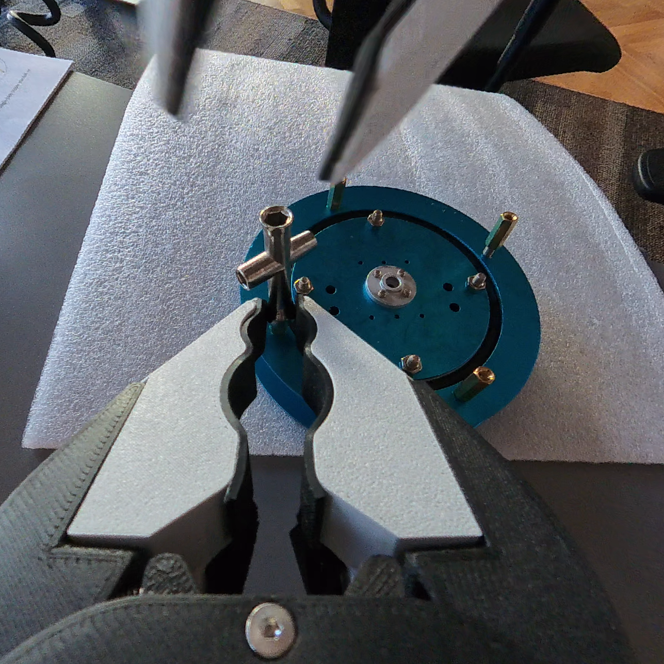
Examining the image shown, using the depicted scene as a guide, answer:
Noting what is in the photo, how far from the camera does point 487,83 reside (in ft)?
2.80

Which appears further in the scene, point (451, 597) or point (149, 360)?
point (149, 360)

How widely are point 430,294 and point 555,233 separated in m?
0.11

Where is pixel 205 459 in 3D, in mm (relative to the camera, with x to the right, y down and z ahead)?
(-24, 24, 74)

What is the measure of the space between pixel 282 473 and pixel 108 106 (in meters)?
0.25

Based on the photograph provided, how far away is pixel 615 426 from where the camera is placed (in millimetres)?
185

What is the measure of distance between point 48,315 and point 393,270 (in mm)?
154

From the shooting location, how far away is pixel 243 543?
0.467 ft

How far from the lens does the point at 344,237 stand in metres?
0.18

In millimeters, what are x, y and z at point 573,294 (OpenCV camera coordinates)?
(115, -17, 218)

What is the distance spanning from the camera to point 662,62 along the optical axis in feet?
6.34

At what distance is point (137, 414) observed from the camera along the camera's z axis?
0.08m

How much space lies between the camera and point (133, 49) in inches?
58.68

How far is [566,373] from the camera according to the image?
0.20m

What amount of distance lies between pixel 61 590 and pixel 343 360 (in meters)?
0.07

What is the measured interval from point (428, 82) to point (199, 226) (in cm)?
15.0

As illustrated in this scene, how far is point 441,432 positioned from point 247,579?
0.320 feet

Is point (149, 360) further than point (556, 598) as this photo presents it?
Yes

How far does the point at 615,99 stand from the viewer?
68.15 inches

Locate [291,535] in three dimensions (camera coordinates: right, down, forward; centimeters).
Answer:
(-1.5, 7.3, 14.6)
